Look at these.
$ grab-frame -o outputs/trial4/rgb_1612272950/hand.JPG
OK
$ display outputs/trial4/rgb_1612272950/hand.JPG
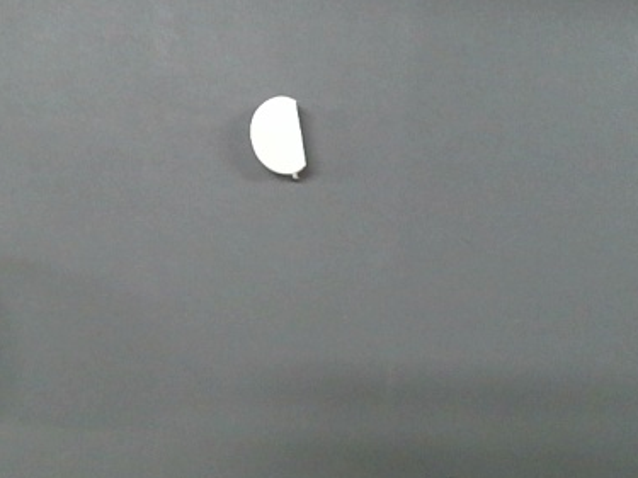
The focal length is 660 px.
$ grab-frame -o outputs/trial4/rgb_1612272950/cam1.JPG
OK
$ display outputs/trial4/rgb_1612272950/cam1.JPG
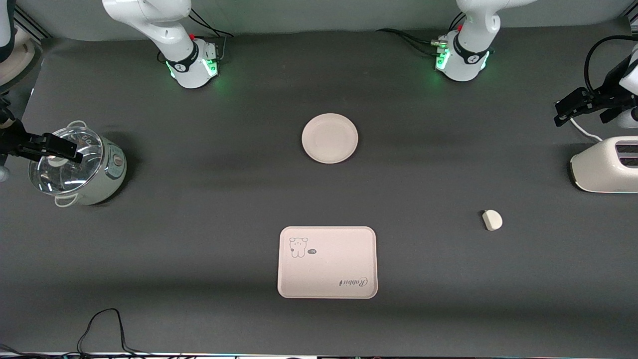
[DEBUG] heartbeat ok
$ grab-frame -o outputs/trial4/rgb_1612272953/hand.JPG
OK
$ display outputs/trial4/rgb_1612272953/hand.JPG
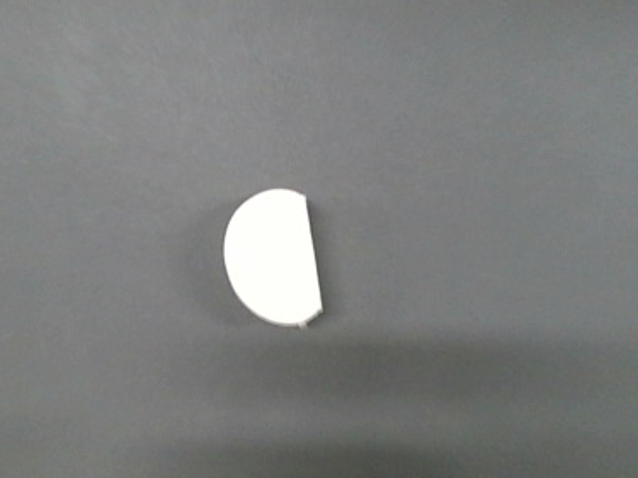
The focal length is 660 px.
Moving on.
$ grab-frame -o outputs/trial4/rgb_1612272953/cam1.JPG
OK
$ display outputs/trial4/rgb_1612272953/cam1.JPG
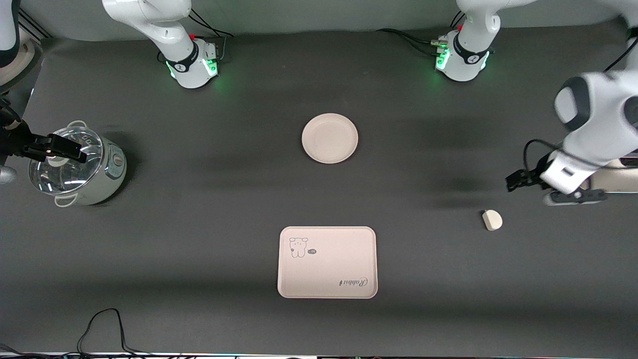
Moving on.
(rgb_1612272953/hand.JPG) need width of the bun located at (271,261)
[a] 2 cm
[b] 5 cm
[b] 5 cm
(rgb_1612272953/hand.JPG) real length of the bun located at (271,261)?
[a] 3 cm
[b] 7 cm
[b] 7 cm
